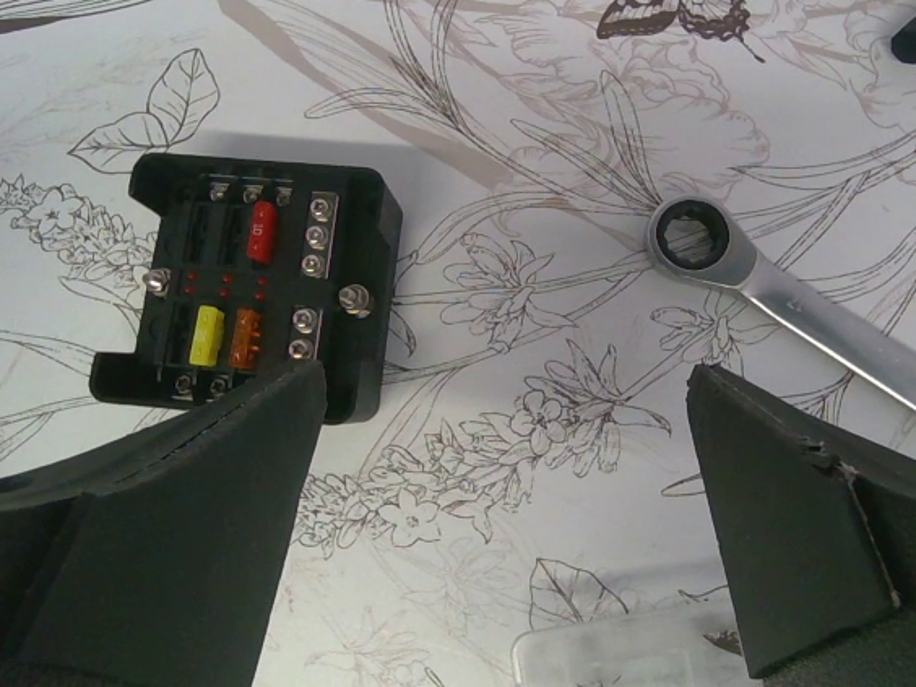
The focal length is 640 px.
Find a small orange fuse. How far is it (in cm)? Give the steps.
Pixel: (244, 353)
Endpoints: (241, 369), (251, 310)
Size in pixels = √((251 − 241)² + (369 − 310)²) = 60 px
Physical size ≈ 2.0 cm
Depth = focal length × physical size ÷ size in pixels = 640 × 2.0 ÷ 60 = 21.3 cm
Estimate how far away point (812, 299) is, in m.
0.227
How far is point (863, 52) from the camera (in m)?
0.250
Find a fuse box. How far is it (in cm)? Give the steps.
Pixel: (276, 252)
Endpoints: (145, 276), (389, 299)
Size in pixels = √((389 − 145)² + (299 − 276)²) = 245 px
Physical size ≈ 8.3 cm
Depth = focal length × physical size ÷ size in pixels = 640 × 8.3 ÷ 245 = 21.7 cm
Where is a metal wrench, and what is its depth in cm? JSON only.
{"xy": [731, 265], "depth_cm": 22.7}
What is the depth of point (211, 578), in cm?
9.6
